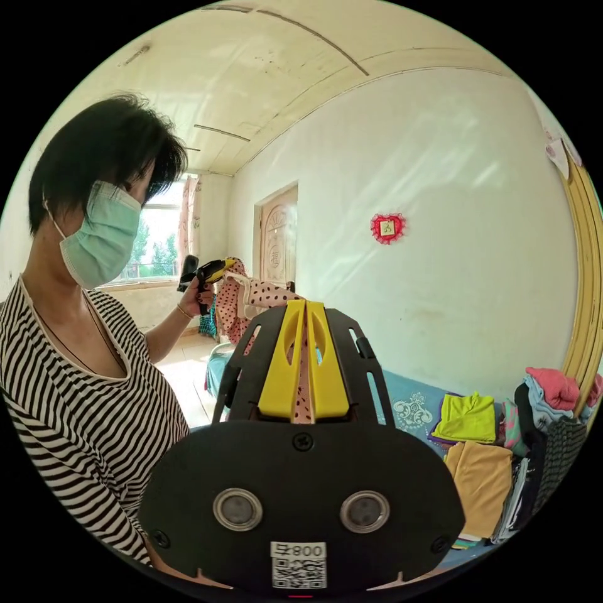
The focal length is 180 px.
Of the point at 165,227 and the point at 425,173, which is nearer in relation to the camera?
the point at 425,173

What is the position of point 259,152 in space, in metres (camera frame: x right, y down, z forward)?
(-0.816, -2.854, 2.464)

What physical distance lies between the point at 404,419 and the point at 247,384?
119.0cm

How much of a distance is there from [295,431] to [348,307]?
64.99 inches

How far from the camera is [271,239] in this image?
2.646m

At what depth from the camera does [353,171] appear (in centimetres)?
133.8

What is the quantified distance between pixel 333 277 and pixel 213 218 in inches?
129.84

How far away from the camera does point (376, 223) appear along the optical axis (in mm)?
1305

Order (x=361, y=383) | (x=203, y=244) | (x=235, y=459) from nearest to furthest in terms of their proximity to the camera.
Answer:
(x=235, y=459) < (x=361, y=383) < (x=203, y=244)

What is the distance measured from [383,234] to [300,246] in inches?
40.08

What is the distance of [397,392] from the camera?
1.080 metres

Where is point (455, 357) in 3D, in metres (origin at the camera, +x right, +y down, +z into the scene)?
(1.113, 0.362, 0.964)

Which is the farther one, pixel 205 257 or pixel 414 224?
pixel 205 257

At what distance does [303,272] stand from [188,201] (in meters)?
3.209

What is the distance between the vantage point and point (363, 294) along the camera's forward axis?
4.926 feet

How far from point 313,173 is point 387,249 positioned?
1.274 meters

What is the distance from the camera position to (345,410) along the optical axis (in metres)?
0.059

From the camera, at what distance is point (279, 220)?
241.3 centimetres

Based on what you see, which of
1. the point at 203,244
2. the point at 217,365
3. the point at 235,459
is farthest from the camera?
the point at 203,244

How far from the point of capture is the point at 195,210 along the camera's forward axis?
303.9cm

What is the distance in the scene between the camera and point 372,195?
127.4cm

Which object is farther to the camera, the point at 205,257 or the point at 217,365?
the point at 205,257

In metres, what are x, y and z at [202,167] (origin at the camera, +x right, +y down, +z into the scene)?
(-2.144, -2.977, 2.680)
